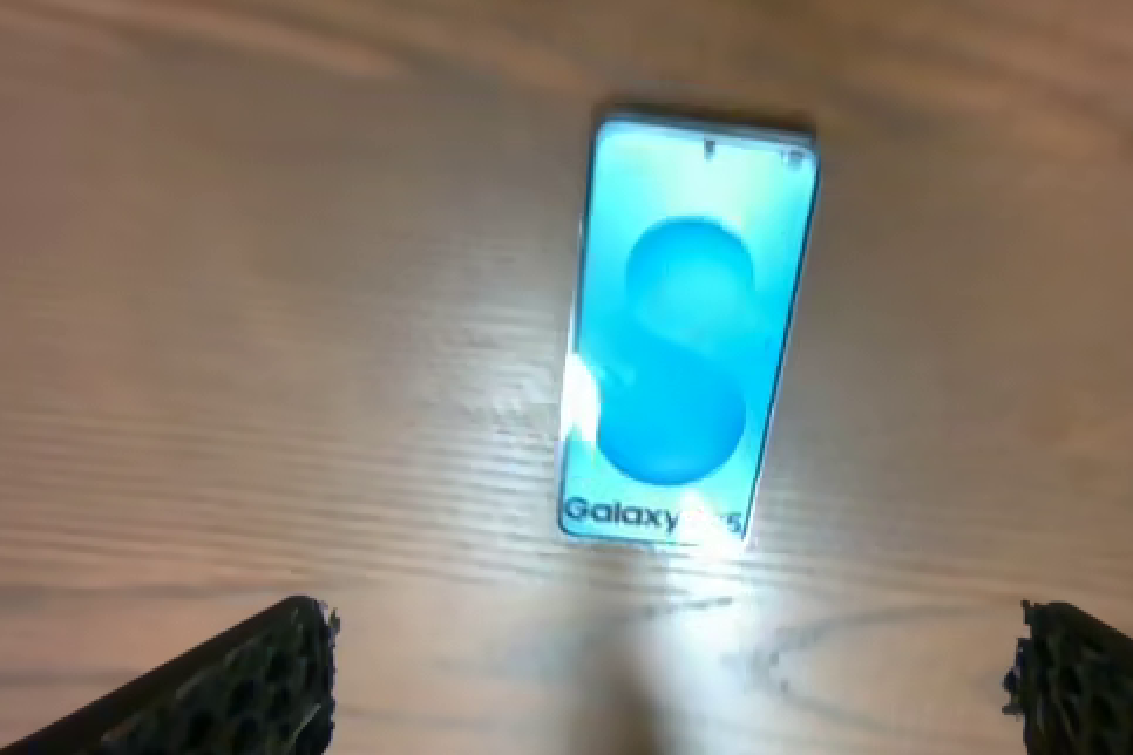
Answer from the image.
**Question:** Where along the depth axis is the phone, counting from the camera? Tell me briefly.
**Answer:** About 8.8in.

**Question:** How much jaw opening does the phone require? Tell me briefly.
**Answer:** 2.7in, roughly.

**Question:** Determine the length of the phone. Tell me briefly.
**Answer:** Looks like 5.7in.

